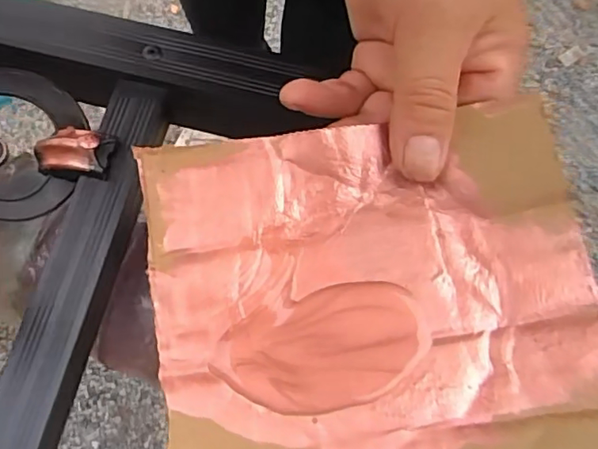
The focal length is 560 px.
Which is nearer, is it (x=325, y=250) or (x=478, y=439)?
(x=478, y=439)

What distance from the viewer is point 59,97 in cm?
26.8

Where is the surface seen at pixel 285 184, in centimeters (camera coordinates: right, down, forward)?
(-0.6, -1.6, 22.2)

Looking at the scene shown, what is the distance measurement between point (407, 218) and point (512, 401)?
0.072 m

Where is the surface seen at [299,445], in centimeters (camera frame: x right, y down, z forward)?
(0.0, 7.7, 19.4)

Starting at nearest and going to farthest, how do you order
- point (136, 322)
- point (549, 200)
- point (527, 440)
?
point (527, 440) < point (549, 200) < point (136, 322)

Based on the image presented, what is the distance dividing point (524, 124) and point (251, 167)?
0.101 metres

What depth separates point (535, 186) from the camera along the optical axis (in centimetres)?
21.1

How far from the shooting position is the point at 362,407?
0.648 feet

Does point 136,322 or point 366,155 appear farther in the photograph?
point 136,322

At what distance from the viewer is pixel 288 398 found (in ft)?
0.646

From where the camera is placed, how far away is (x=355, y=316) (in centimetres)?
20.9

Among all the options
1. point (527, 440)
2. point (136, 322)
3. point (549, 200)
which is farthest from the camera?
point (136, 322)

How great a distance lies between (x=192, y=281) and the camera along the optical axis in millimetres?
210

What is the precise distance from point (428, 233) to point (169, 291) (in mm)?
100

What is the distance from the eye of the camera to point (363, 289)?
214mm

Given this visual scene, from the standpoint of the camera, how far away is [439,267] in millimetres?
212

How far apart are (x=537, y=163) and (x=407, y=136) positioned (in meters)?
0.047

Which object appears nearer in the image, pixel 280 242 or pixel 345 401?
pixel 345 401

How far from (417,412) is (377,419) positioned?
0.014m

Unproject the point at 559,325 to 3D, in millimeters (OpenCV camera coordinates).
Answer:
(88, 34, 200)

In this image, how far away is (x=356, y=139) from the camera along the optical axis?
22.4 cm
